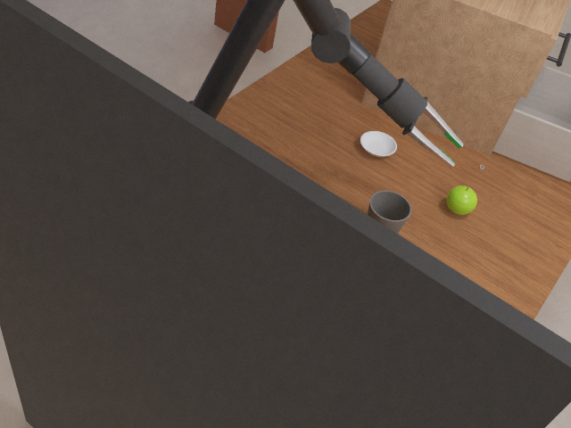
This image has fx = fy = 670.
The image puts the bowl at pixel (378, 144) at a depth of one hundred forty-nine centimetres.
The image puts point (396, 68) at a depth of one hundred forty-nine centimetres.
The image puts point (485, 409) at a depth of fifty-five centimetres.
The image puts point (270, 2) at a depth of one hundred three centimetres.
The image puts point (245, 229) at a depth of sixty-two centimetres.
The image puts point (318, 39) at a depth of one hundred fourteen centimetres.
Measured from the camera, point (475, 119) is one hundred forty-nine centimetres away.
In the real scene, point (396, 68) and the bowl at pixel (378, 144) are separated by seventeen centimetres, point to point.
